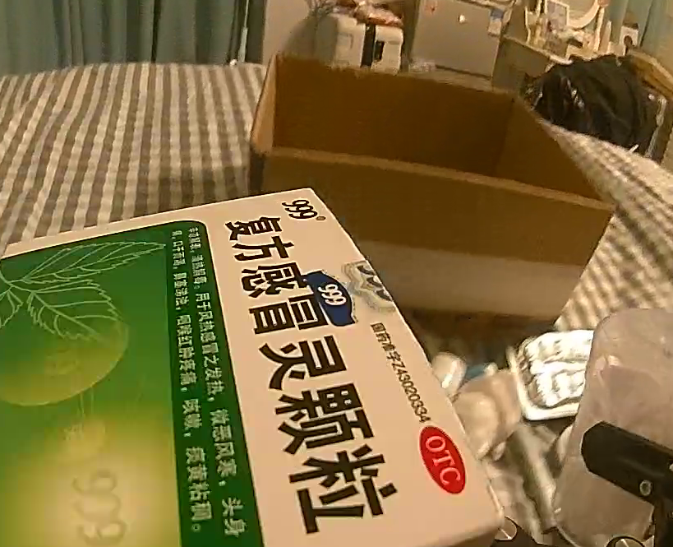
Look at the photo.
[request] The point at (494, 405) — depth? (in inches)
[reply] The point at (494, 405) sits about 9.9 in away.
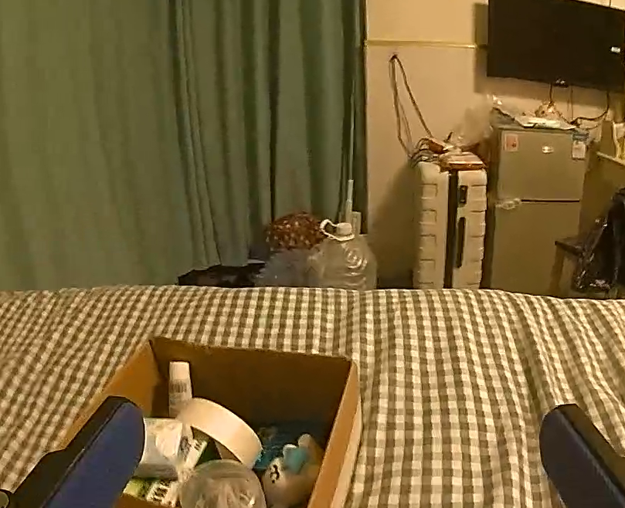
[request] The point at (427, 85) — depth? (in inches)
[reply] The point at (427, 85) sits about 81.8 in away.
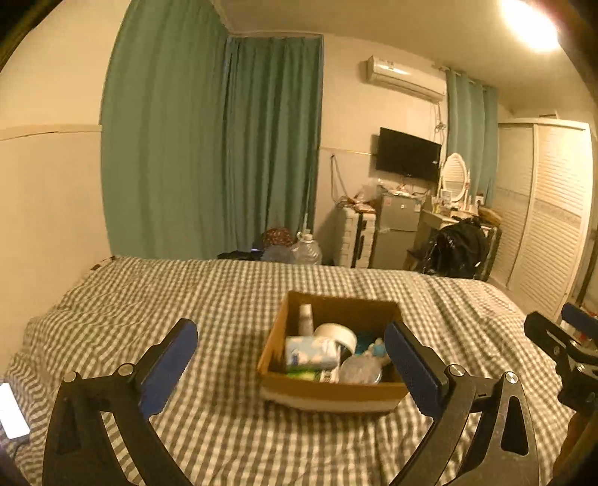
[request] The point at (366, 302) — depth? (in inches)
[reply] The point at (366, 302) sits about 16.1 in away.
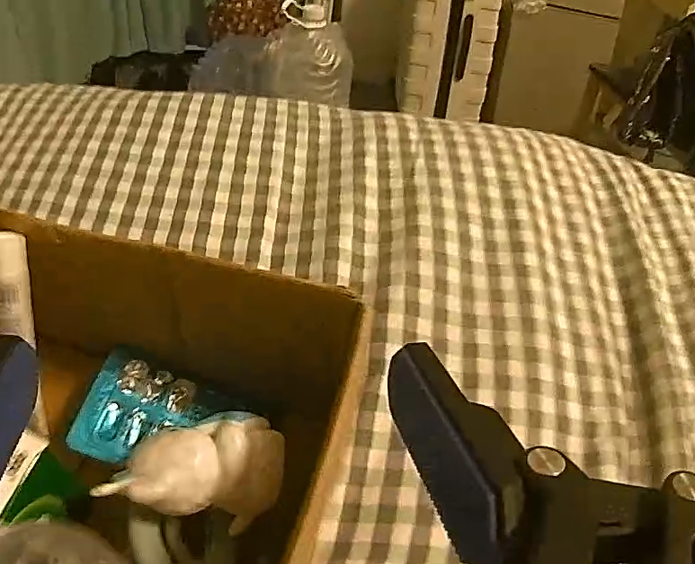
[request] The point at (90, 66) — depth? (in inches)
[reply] The point at (90, 66) sits about 70.1 in away.
